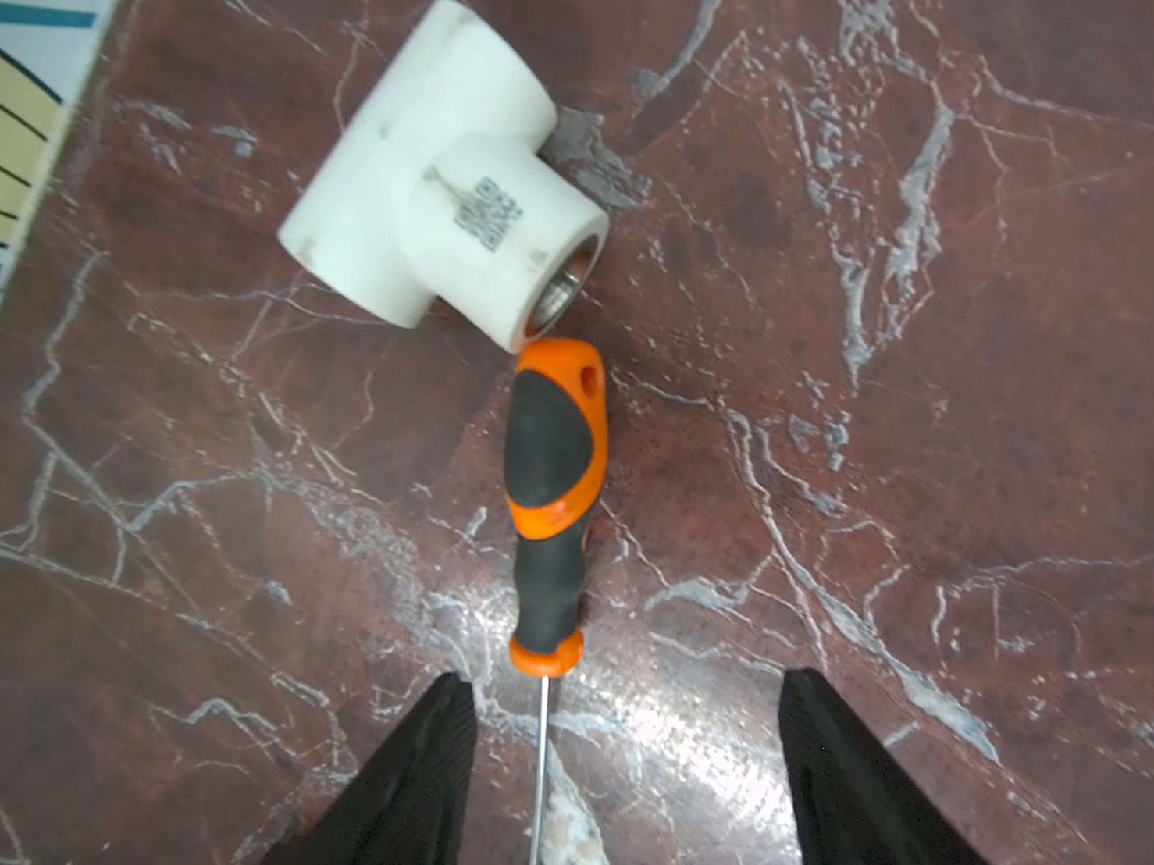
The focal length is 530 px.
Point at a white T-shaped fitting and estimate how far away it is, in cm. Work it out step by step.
Pixel: (432, 209)
Opposite edges: (384, 318), (544, 91)
Size in the image = sqrt((544 - 384)^2 + (318 - 91)^2) = 278 px
True size ≈ 6.0 cm
Depth = focal length * true size / size in the image = 530 * 6.0 / 278 = 11.4 cm
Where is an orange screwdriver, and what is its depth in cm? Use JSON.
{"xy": [557, 407], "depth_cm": 12.2}
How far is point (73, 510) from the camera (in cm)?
16.2
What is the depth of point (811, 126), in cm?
13.6
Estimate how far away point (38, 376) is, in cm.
16.0
